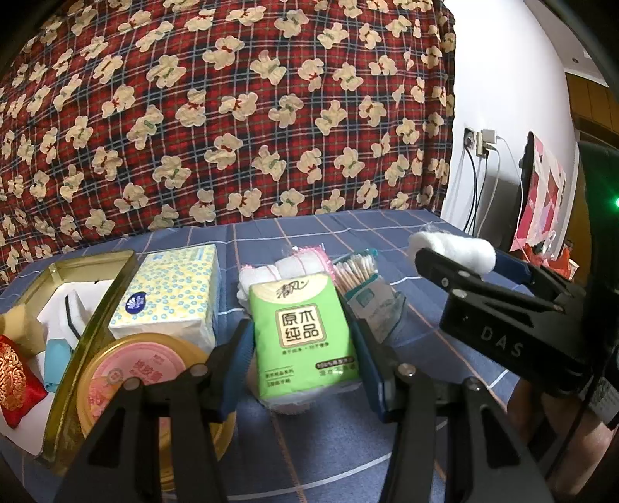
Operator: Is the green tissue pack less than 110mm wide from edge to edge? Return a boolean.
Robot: true
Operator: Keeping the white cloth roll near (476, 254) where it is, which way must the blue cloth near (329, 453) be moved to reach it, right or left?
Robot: right
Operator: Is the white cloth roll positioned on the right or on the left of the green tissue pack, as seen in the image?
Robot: right
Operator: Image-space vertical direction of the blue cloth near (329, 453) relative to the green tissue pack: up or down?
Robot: down
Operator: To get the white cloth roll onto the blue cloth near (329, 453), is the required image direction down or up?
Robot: down
